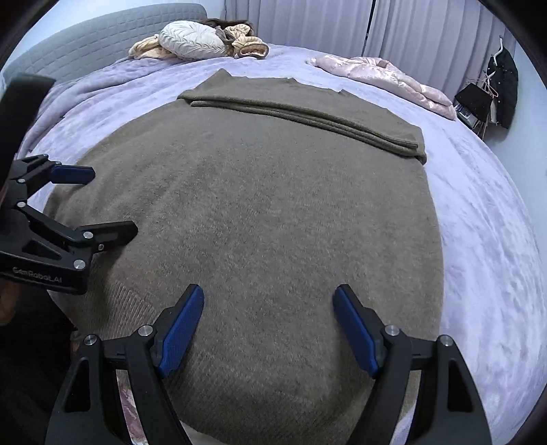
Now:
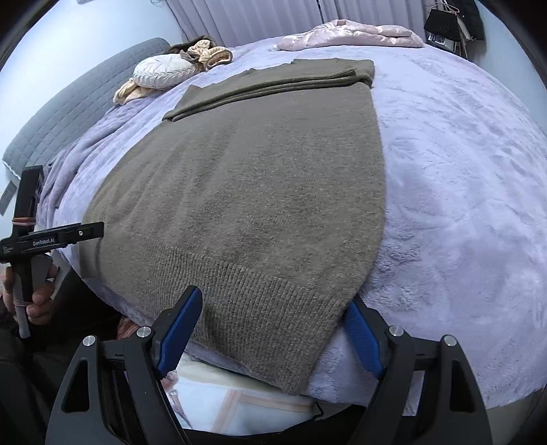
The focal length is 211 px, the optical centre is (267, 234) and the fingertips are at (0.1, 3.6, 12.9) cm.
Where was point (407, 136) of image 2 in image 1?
[460, 265]
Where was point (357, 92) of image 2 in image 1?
[416, 175]
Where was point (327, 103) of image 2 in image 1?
[385, 175]
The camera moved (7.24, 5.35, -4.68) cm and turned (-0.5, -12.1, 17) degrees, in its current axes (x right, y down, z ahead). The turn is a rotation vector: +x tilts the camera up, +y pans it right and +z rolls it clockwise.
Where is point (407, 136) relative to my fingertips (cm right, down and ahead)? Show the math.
In image 1: (460, 265)
Lens distortion: too large to triangulate
Estimated depth: about 13.4 cm
Right of the camera: about 11.6 cm
Down from the camera: about -8.2 cm
Offset = (right, down, depth) - fingertips = (11.6, -8.2, 13.4) - (0.1, 3.6, 12.9) = (11.5, -11.8, 0.5) cm
Between the fingers? no
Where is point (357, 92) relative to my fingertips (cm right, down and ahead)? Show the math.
In image 1: (416, 175)
Lens distortion: too large to triangulate
Estimated depth: about 20.3 cm
Right of the camera: about 11.3 cm
Down from the camera: about -17.7 cm
Offset = (right, down, depth) - fingertips = (11.3, -17.7, 20.3) - (0.1, 3.6, 12.9) = (11.2, -21.3, 7.4) cm
Between the fingers? no
